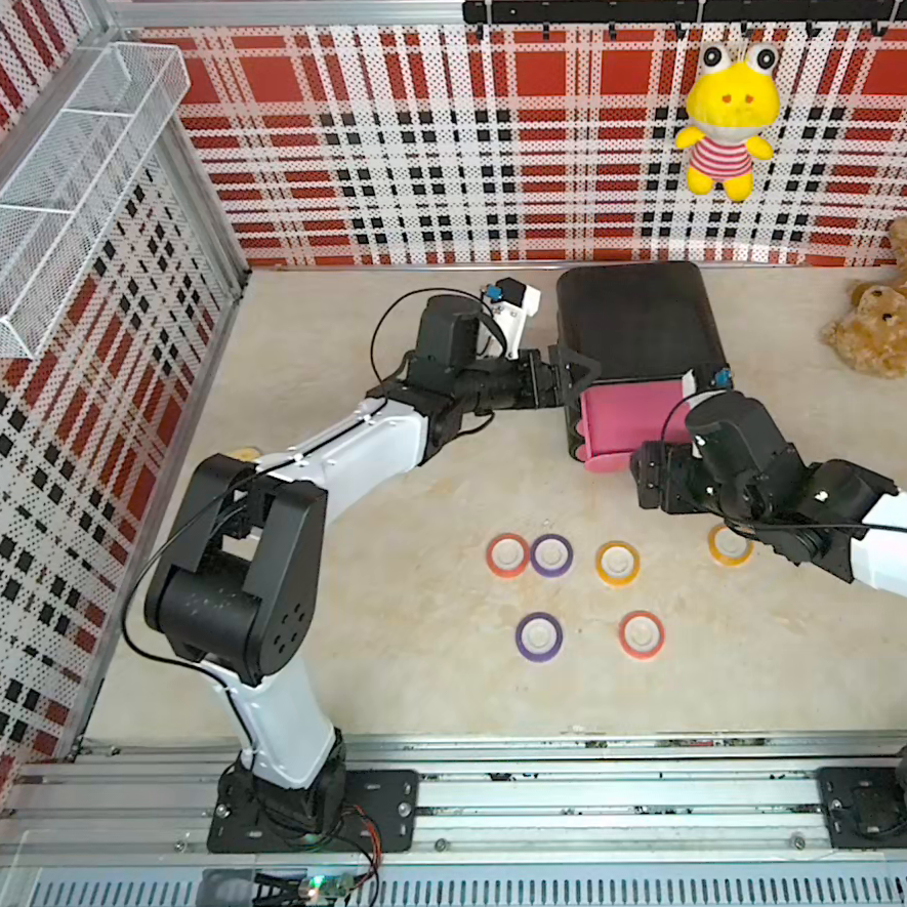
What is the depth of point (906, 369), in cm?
103.4
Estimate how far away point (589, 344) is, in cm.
92.1
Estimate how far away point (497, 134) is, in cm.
110.2
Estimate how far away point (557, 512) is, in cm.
96.5
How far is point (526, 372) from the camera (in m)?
0.812
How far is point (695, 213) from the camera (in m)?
1.230
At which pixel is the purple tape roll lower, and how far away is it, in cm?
(539, 634), 86.6 cm
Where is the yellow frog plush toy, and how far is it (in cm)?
(732, 108), 93.7 cm
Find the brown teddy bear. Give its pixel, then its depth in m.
(885, 329), 1.042 m
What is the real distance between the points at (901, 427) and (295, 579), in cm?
85.3
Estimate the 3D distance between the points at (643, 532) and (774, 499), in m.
0.373
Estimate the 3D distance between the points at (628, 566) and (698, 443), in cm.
33.6
